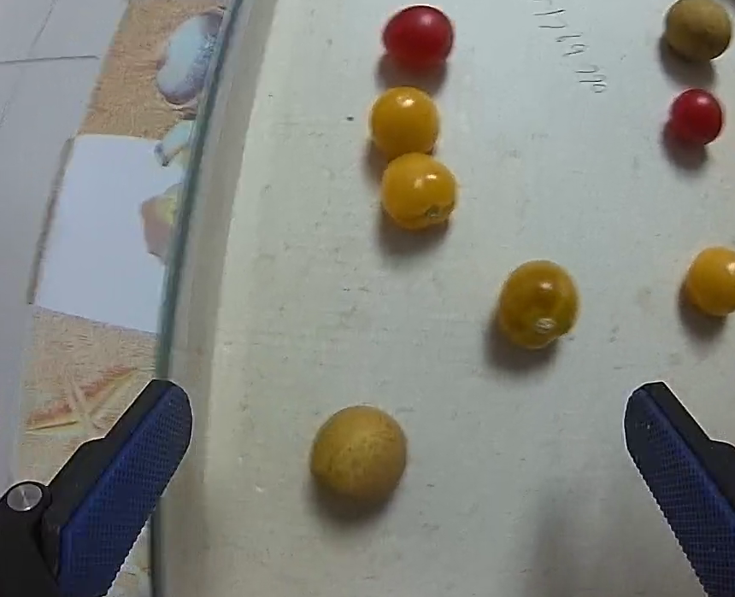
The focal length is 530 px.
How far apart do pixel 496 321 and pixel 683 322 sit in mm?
63

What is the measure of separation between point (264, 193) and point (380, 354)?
6.3cm

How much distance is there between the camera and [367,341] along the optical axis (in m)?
0.16

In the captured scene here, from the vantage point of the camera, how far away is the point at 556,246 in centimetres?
15.5

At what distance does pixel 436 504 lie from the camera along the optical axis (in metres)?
0.15

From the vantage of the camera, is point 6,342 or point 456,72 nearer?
point 456,72

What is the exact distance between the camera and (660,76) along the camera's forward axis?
16.1cm

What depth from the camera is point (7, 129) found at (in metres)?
0.84

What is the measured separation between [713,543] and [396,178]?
11.9 cm

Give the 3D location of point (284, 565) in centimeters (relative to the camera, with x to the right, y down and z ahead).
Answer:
(-2.7, 8.4, 14.9)

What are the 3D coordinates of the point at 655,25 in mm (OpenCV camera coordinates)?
(113, -106, 165)

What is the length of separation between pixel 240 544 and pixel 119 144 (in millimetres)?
143

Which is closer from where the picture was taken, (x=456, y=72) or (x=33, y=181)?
(x=456, y=72)

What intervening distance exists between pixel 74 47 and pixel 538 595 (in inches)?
43.92

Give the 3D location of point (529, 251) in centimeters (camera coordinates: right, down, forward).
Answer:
(4.9, -1.4, 15.6)

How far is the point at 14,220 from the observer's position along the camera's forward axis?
0.81 metres

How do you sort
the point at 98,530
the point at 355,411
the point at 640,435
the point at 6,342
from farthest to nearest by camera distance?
the point at 6,342
the point at 355,411
the point at 640,435
the point at 98,530

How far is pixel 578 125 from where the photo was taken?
16.0cm

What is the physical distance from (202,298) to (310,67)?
0.290ft

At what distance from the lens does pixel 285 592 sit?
5.82 inches

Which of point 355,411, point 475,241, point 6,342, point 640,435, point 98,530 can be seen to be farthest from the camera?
point 6,342

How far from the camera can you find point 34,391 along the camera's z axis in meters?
0.16

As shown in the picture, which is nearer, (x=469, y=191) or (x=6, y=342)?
(x=469, y=191)
